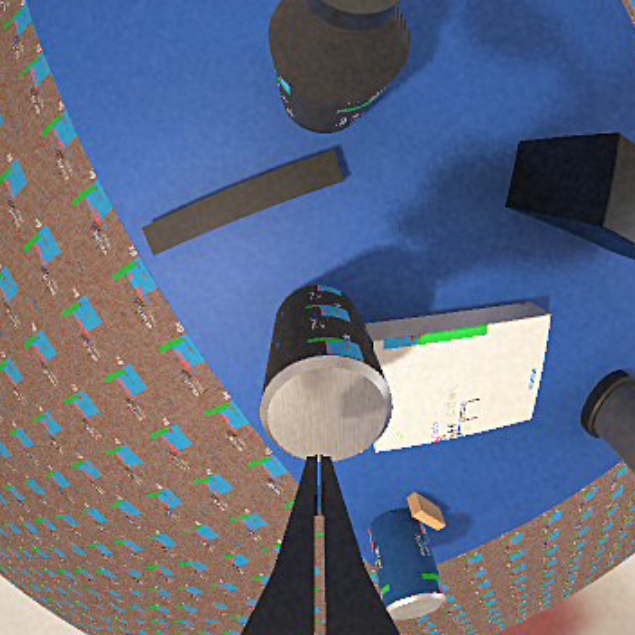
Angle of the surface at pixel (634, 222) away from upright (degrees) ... 90
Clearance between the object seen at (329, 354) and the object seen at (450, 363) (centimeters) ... 0.4
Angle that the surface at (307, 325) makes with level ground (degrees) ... 90
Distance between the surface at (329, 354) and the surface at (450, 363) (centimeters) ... 14.2
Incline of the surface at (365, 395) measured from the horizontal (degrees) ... 0
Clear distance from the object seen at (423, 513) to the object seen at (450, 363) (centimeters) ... 10.6
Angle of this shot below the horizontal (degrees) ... 69
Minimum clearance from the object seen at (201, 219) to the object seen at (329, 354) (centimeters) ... 6.4
